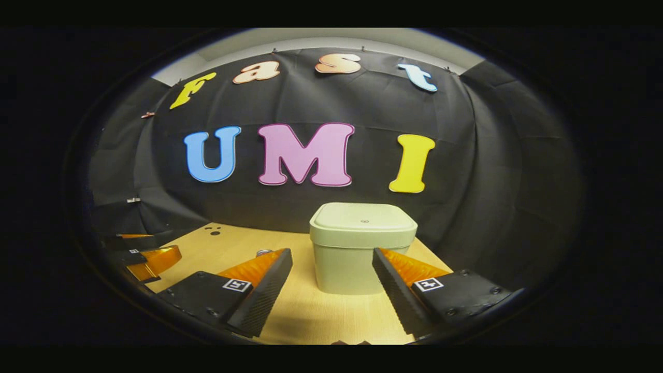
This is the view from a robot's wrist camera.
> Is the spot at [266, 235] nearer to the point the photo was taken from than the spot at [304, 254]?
no
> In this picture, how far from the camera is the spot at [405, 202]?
The spot at [405, 202] sits about 63.5 centimetres away.
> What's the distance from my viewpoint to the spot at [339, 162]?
Around 55.8 centimetres.
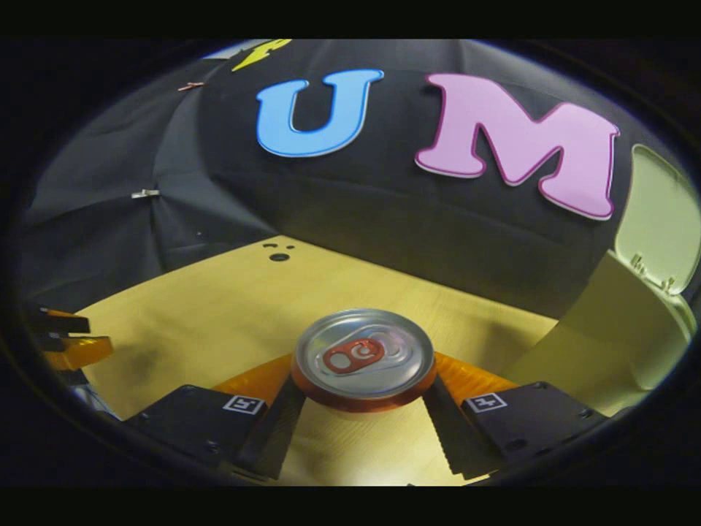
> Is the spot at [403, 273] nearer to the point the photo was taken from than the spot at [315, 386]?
no
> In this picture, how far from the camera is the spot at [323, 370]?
The spot at [323, 370] sits about 9.6 centimetres away.
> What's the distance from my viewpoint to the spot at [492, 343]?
Around 34.4 centimetres.
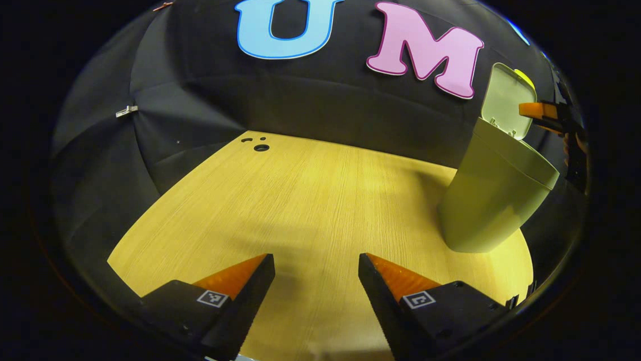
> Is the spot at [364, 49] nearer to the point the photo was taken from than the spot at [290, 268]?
no
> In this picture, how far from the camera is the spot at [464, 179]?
The spot at [464, 179] sits about 31.4 centimetres away.
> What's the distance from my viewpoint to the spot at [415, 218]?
Around 39.6 centimetres.
